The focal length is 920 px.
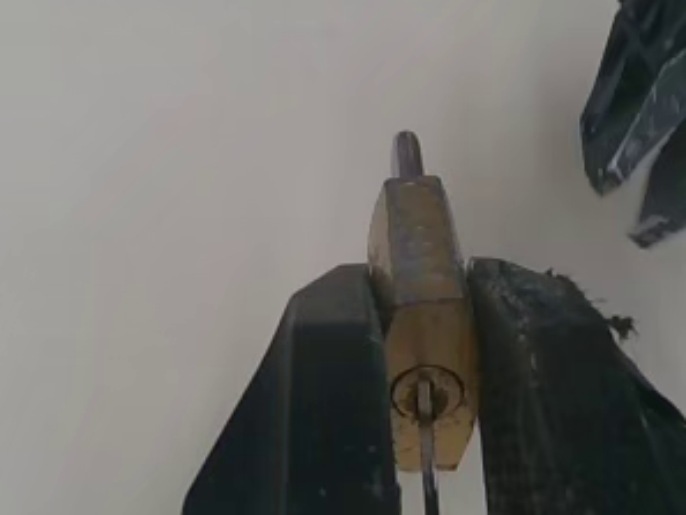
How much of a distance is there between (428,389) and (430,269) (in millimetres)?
13

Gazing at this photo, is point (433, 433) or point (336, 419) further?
point (433, 433)

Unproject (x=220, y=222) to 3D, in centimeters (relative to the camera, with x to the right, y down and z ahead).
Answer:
(-3.9, -1.1, 29.0)

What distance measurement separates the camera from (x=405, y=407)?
0.096 metres

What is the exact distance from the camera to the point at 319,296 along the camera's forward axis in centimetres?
9.1

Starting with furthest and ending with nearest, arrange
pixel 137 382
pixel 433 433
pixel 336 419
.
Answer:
pixel 137 382 → pixel 433 433 → pixel 336 419

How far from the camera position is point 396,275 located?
9.6 centimetres

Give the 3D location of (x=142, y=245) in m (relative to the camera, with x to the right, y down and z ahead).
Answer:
(-0.061, -0.004, 0.279)

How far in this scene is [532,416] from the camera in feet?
0.238

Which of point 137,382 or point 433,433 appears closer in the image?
point 433,433

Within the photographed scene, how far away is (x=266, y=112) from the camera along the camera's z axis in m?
0.334

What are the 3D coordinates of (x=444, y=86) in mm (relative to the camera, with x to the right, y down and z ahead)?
(40, -68, 358)

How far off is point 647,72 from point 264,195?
0.170 metres

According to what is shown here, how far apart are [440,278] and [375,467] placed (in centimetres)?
3.3

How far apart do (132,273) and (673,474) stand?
22.2cm

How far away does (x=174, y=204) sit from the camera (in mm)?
294

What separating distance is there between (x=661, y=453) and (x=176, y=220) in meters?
0.235

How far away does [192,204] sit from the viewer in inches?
11.61

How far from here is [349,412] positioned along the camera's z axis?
0.233ft

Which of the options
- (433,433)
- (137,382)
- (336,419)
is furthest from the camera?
(137,382)

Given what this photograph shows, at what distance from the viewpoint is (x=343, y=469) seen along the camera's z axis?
0.066 m
